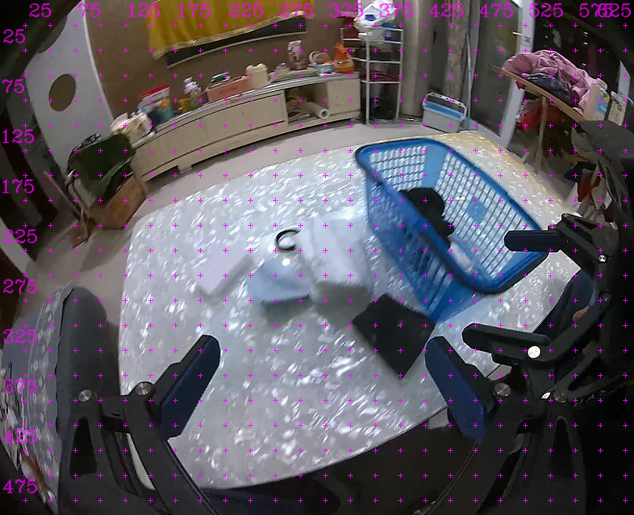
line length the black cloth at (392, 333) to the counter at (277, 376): 155 millimeters
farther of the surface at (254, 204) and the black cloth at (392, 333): The surface at (254, 204)
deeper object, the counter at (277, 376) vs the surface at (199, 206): The surface at (199, 206)
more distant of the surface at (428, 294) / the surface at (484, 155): The surface at (484, 155)
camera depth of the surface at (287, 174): 523 millimeters
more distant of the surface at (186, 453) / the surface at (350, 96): The surface at (350, 96)
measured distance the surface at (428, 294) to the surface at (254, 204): 363 millimeters
